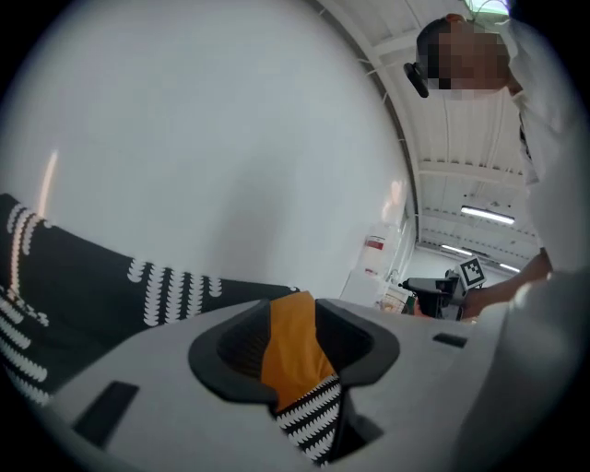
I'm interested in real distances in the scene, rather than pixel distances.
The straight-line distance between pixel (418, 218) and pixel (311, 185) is 426.6 cm.
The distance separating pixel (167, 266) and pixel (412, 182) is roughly 360.4 cm.
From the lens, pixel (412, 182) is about 223.2 cm away.
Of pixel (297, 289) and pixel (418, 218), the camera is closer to pixel (297, 289).
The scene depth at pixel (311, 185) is 68.1 cm.
